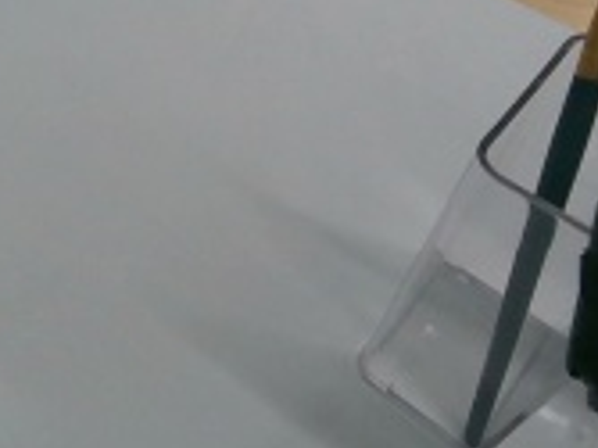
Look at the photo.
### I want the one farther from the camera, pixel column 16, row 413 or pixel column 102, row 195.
Pixel column 102, row 195.

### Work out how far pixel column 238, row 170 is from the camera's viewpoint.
293 mm.

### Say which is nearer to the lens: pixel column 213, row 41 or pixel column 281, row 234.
Pixel column 281, row 234.

